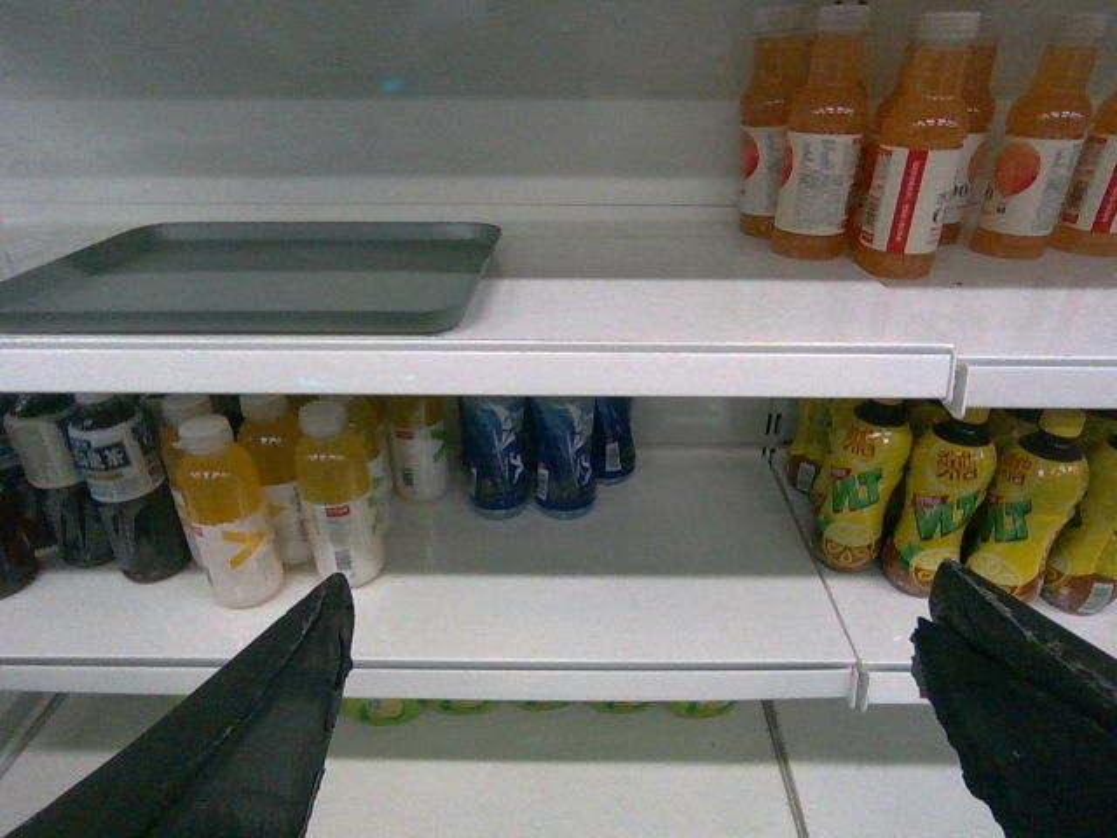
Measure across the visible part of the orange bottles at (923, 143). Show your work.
Actual size ~ 6.7 cm
Opposite edges: (876, 134), (961, 151)
Size in pixels = sqrt((961 - 876)**2 + (151 - 134)**2) = 87 px
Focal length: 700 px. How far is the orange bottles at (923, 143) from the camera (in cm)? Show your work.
Distance from the camera = focal length * actual size / size in pixels = 700 * 6.7 / 87 = 53.9 cm
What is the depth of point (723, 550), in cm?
73.7
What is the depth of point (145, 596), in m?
0.676
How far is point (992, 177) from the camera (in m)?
0.644
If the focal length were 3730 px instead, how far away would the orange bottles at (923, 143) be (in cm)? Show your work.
Distance from the camera = focal length * actual size / size in pixels = 3730 * 6.7 / 87 = 287.3 cm
